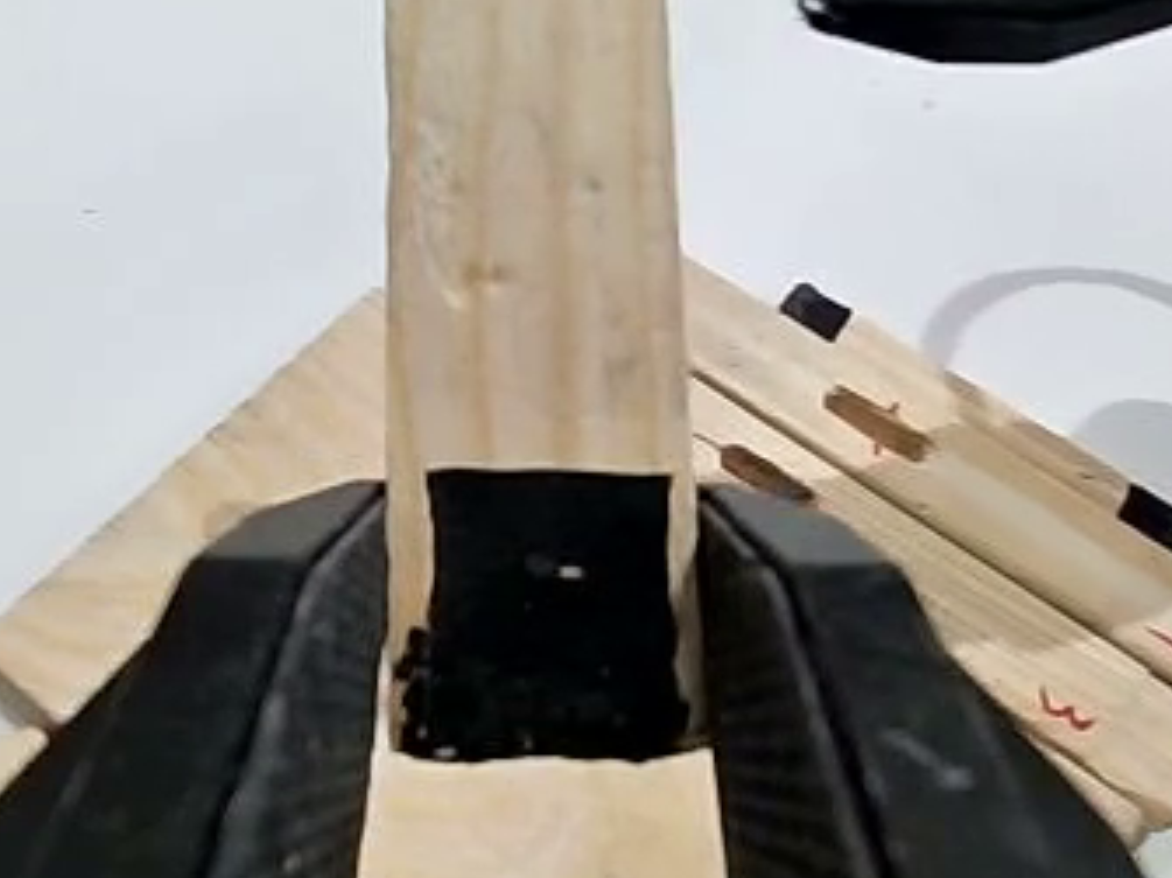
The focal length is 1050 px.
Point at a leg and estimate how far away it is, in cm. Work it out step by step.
Position in the image: (523, 68)
Endpoints: (389, 188), (676, 185)
Span in pixels = √((676 - 389)² + (188 - 185)²) = 287 px
True span ≈ 2.8 cm
Depth = focal length · true span / span in pixels = 1050 · 2.8 / 287 = 10.2 cm
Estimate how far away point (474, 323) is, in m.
0.10
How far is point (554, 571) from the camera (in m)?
0.10
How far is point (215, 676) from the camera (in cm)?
6.6
